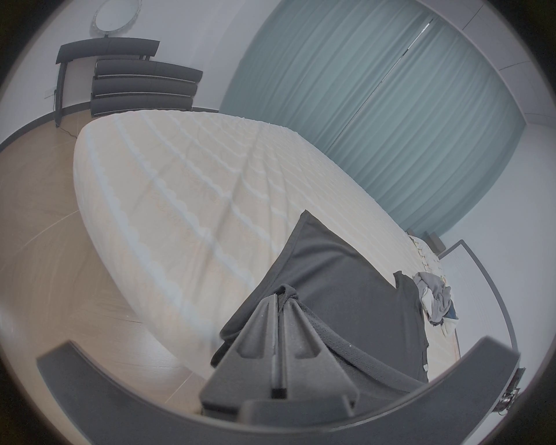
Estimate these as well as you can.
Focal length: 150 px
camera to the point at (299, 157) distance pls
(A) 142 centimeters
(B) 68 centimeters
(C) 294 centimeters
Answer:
(B) 68 centimeters
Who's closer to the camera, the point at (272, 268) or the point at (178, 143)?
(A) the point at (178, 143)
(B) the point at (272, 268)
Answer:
(B) the point at (272, 268)
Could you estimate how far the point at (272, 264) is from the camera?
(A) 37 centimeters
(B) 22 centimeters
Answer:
(B) 22 centimeters
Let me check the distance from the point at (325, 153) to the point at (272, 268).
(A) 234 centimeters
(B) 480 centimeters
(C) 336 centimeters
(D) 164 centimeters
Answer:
(D) 164 centimeters
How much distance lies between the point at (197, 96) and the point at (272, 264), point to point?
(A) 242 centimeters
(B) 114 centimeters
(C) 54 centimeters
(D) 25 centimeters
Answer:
(A) 242 centimeters
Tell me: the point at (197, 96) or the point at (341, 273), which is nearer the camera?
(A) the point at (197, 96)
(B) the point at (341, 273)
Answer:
(B) the point at (341, 273)
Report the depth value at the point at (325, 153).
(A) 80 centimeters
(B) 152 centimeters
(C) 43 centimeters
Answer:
(B) 152 centimeters
